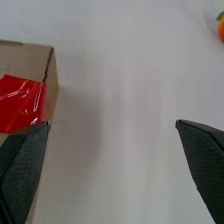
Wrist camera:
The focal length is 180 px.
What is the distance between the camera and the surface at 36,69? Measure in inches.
5.7 in
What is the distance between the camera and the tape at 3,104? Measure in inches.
4.7 in
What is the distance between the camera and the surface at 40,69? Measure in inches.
5.7 in
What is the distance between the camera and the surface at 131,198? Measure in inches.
6.5 in
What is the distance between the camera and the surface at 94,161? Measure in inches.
7.2 in
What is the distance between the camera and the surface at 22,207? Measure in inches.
2.6 in
